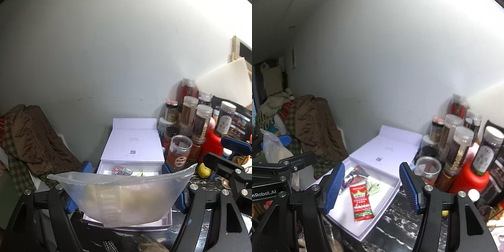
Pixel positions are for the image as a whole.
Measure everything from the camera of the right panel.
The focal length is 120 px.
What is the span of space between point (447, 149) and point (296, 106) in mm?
903

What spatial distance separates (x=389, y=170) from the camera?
15.03 inches

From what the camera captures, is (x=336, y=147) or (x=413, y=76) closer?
(x=413, y=76)

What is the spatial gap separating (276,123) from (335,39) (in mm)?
729

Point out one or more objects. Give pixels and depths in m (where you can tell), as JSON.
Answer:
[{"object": "red sachet", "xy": [362, 203], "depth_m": 0.309}, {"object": "box stand jars", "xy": [456, 143], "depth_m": 0.270}, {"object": "dark marbled counter", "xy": [394, 232], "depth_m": 0.225}, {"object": "silver-purple packet", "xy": [353, 176], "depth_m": 0.367}, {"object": "white box", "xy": [388, 198]}, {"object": "red container", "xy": [469, 178], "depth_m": 0.218}]

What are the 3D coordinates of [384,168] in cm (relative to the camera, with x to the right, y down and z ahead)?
(2.1, 14.4, 39.1)

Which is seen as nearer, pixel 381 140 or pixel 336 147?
pixel 381 140

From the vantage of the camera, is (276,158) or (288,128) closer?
(276,158)

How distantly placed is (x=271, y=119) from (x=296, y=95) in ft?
2.023

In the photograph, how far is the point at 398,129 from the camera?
1.919 ft

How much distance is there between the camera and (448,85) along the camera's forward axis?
0.388 meters

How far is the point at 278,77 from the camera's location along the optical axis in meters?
1.917

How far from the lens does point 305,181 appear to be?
0.653m

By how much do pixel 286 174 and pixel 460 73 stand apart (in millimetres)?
534

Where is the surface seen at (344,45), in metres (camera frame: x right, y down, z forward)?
(-0.213, -0.540, 0.645)

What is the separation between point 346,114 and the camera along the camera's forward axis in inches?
34.43

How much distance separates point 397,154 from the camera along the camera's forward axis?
463 mm

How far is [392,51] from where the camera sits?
1.590 feet
